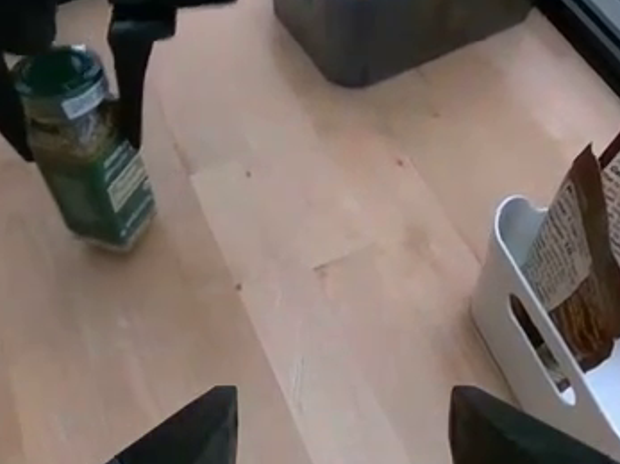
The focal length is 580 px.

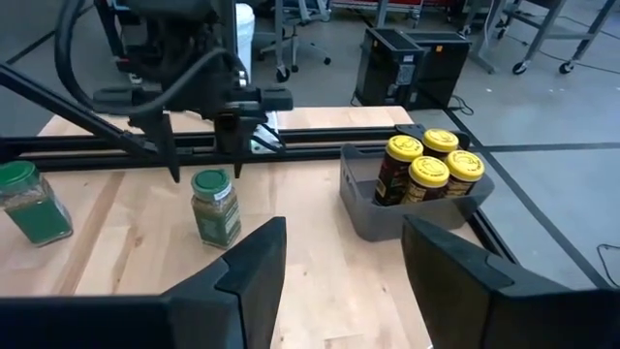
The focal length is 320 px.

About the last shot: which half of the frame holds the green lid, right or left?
Left
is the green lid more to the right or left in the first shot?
Left
